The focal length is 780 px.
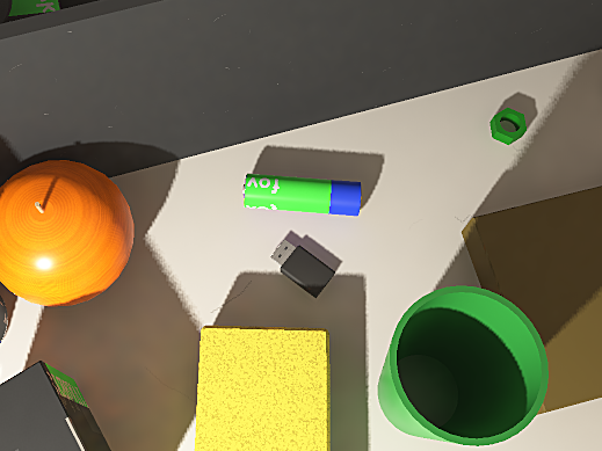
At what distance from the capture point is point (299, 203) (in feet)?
1.538

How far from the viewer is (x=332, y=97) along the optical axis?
0.476m

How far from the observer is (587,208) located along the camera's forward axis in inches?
18.24

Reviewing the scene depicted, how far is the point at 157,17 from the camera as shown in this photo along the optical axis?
1.127ft

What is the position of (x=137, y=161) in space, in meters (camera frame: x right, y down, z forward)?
(-0.101, -0.039, 0.477)

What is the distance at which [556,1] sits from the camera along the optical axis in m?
0.447

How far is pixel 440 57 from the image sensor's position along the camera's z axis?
0.469 metres

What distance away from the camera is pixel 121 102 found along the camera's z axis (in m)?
0.404

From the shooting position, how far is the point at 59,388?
1.265ft
